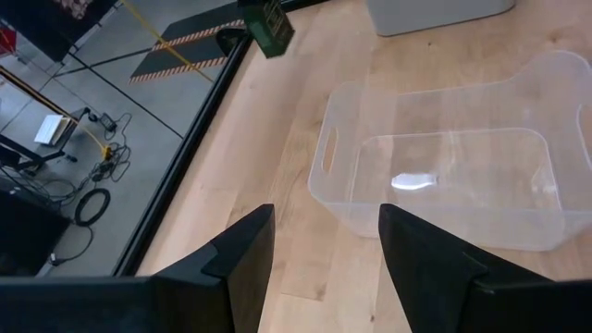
distance camera to the spot at pixel x=149, y=251: 15.4 inches
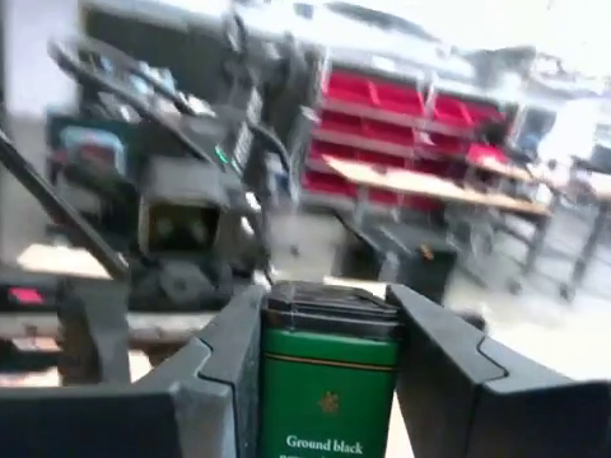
distance camera to the lid seen at x=332, y=305: 3.6 inches
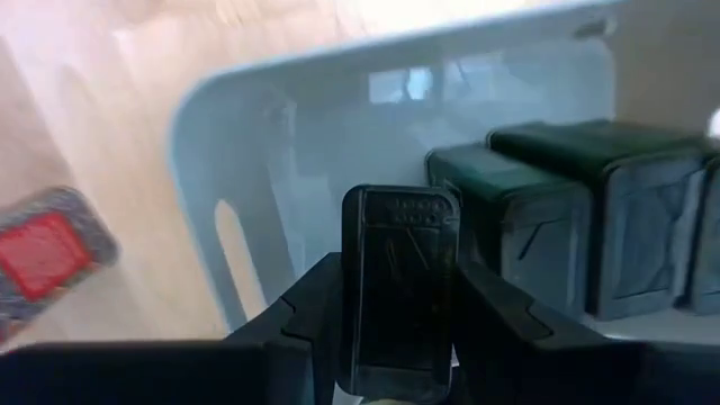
distance camera to the black box seen at x=401, y=270: 3.6 inches
